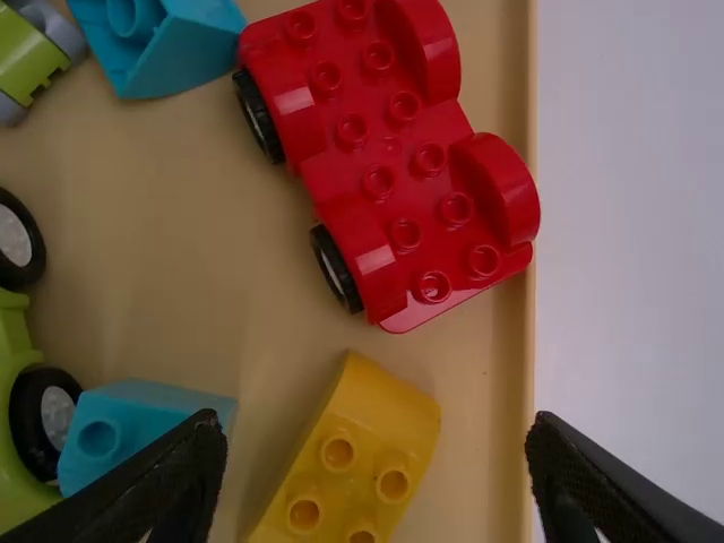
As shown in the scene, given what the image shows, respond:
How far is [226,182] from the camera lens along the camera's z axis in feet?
0.450

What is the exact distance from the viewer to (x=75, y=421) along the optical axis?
0.097 metres

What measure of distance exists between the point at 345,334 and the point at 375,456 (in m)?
0.038

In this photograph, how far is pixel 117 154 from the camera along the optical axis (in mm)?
133

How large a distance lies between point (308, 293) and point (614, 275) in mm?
106

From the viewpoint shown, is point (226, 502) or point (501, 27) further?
point (501, 27)

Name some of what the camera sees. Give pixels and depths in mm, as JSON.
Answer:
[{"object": "yellow curved brick", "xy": [356, 454], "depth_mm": 112}, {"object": "wooden tray", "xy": [520, 341], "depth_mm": 141}, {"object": "light blue sloped brick", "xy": [141, 430], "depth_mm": 97}]

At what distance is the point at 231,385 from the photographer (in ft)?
0.429

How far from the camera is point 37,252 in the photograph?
0.119 meters

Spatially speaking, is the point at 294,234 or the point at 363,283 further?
the point at 294,234

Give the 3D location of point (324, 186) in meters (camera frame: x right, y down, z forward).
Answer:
(-0.013, -0.024, 0.120)

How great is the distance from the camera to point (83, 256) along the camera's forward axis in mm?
128

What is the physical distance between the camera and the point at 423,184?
124mm

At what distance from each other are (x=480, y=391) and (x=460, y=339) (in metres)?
0.018

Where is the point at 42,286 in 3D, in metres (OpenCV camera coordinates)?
(-0.095, 0.003, 0.126)

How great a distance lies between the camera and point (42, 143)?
5.11 inches

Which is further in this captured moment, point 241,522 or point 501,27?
point 501,27

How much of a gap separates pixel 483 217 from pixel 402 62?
0.052m
